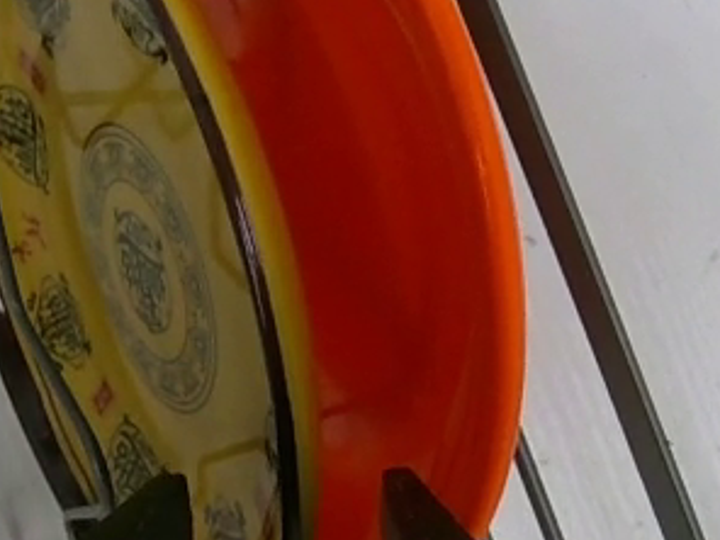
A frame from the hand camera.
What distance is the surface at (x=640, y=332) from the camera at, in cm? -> 27.8 centimetres
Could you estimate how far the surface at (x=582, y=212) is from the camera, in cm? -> 28.0 centimetres
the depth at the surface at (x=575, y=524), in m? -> 0.265 metres
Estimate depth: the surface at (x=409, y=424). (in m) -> 0.141 metres
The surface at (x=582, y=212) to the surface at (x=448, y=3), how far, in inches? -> 6.7 inches
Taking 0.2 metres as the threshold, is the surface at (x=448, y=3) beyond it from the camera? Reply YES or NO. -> NO
